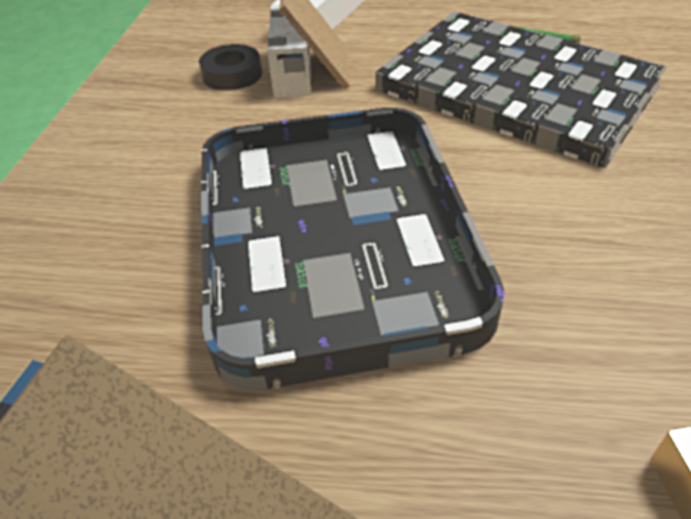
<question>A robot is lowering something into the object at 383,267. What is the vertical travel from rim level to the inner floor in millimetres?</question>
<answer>23 millimeters</answer>
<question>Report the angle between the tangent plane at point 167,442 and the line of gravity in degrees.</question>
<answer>47 degrees</answer>
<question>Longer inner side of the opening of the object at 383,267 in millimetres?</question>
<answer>236 millimeters</answer>
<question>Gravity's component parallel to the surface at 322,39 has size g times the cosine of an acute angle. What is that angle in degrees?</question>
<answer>33 degrees</answer>
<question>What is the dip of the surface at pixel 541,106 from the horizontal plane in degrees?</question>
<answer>0 degrees</answer>
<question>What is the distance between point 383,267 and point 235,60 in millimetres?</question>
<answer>330 millimeters</answer>
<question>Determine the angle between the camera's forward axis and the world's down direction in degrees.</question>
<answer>44 degrees</answer>
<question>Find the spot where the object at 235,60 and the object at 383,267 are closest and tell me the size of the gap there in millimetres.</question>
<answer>106 millimeters</answer>
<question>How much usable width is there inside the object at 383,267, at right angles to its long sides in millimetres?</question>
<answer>179 millimeters</answer>
